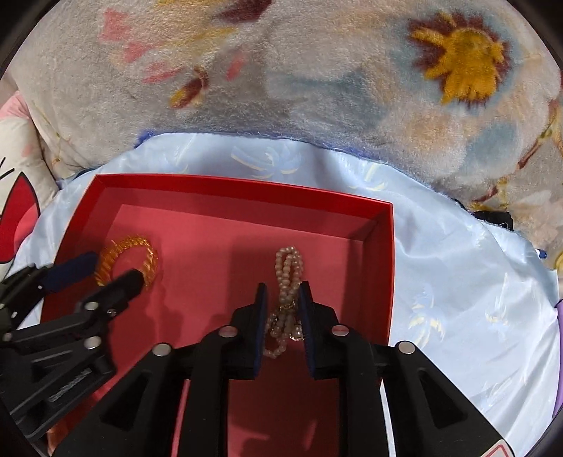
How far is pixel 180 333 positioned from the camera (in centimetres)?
12.8

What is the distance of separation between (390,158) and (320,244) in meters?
0.09

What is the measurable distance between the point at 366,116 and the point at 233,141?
3.88 inches

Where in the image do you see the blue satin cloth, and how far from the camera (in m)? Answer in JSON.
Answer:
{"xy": [457, 281], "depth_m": 0.120}

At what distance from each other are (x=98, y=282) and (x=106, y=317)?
0.09 m

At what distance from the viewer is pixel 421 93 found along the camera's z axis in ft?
0.30

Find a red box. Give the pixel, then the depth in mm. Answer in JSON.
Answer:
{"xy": [246, 187], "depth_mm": 125}

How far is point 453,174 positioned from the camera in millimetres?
144

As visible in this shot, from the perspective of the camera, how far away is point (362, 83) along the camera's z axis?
0.345 feet

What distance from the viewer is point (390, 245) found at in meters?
0.10

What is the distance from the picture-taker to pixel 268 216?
14.8 cm

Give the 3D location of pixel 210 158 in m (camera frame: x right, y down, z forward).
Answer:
(-0.056, -0.061, 0.154)

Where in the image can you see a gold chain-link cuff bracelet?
(150, 258)

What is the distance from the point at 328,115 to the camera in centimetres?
14.1

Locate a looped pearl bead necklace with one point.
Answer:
(289, 264)

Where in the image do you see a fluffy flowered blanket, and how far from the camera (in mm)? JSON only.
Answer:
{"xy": [316, 88], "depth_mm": 121}

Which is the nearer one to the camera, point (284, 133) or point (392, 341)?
point (392, 341)

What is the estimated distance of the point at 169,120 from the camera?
6.59 inches

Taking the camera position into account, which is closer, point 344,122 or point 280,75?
point 280,75

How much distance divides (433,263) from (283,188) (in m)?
0.12

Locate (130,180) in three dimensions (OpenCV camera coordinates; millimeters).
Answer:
(-122, -45, 140)

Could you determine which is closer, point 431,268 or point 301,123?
point 431,268
